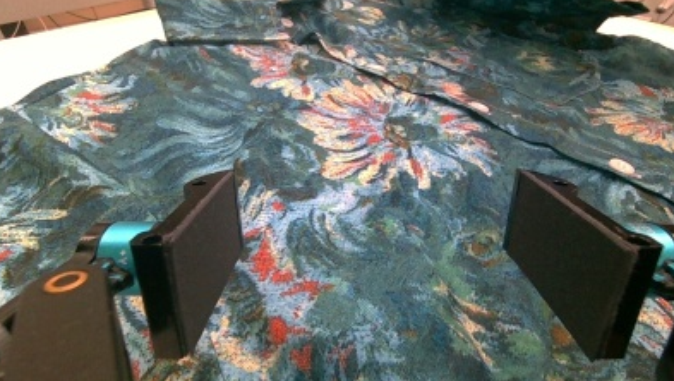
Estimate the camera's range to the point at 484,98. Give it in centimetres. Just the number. 26
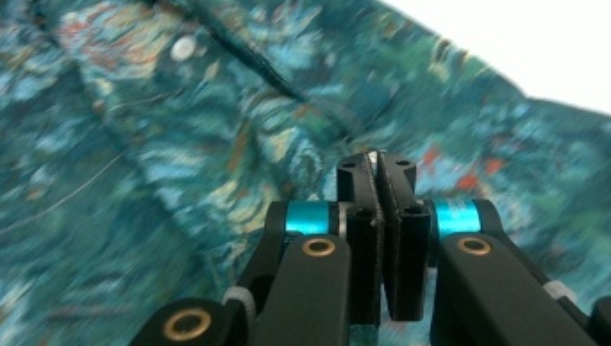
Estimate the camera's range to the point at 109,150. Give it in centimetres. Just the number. 20
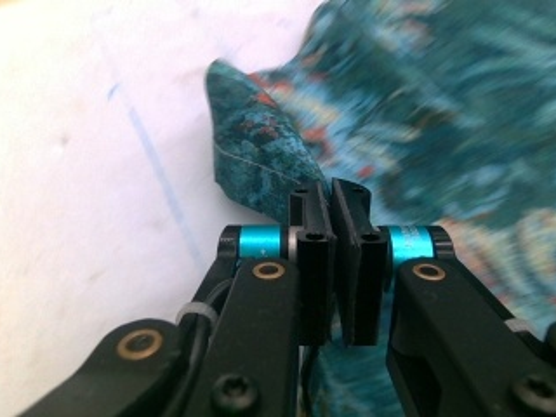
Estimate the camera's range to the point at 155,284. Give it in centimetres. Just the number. 13
